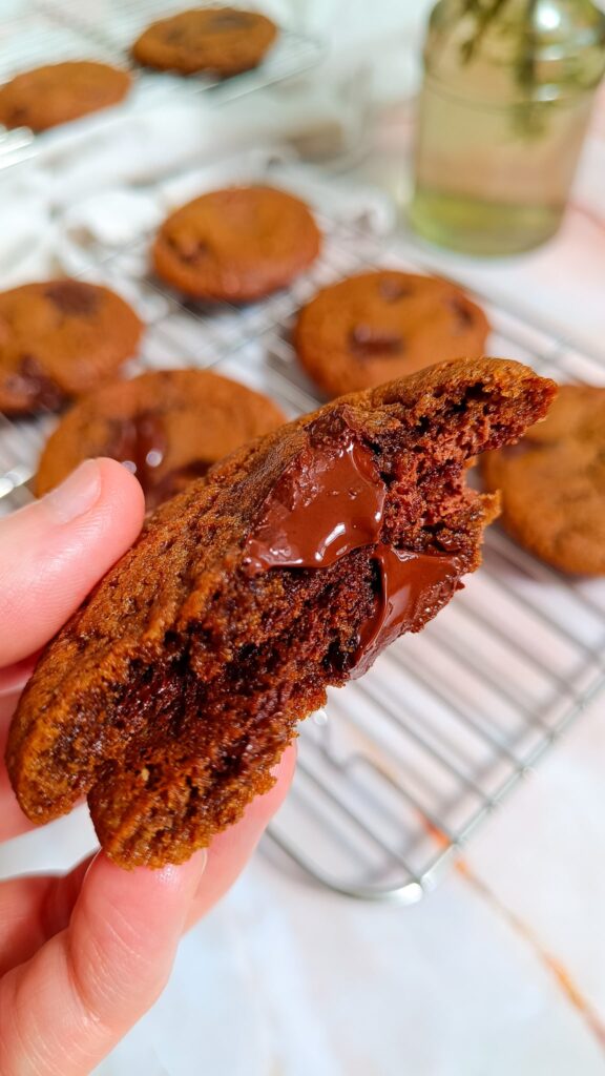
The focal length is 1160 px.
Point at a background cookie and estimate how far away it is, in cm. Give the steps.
Pixel: (159, 429)
Opposite edges: (42, 454), (276, 407)
Span in pixels = √((276 - 42)² + (454 - 407)²) = 239 px
Real span ≈ 7.3 cm
Distance from the camera = focal length · real span / span in pixels = 1160 · 7.3 / 239 = 35.4 cm
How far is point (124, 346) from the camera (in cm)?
38.7
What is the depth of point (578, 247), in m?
0.460
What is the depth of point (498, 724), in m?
0.309
